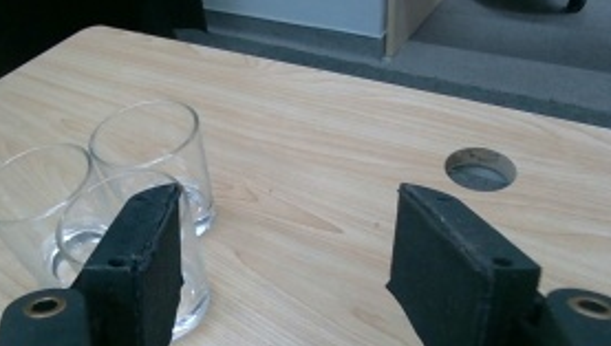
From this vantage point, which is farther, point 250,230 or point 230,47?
point 230,47

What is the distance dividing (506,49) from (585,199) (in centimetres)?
141.0

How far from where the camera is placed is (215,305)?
0.300 metres

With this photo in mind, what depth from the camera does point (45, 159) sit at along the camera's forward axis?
30.2 centimetres

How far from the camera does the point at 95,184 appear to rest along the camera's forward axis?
0.275 meters

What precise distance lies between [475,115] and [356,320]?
226 millimetres

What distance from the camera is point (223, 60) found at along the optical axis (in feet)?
1.765

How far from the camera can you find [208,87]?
0.500 meters

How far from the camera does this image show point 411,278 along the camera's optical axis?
0.316 ft

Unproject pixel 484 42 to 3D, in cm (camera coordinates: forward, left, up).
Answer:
(166.0, -57.7, 42.5)

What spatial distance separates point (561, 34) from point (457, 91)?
1.522 feet

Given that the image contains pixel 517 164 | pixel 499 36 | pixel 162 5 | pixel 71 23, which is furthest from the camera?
pixel 499 36

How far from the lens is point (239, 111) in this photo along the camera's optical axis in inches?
18.14

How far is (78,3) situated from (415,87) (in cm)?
102.4

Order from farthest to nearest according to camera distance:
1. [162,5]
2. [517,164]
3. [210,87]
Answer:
1. [162,5]
2. [210,87]
3. [517,164]

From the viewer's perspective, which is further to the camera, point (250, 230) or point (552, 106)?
point (552, 106)

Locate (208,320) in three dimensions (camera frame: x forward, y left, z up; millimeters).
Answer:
(292, 61, -93)

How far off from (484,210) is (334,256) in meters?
0.110

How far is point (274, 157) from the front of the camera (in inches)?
15.93

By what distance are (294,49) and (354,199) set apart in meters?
1.452

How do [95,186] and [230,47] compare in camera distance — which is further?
[230,47]

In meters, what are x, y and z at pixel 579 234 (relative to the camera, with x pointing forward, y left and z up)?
(0.326, -0.173, -0.040)

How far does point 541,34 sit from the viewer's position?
166.9 centimetres
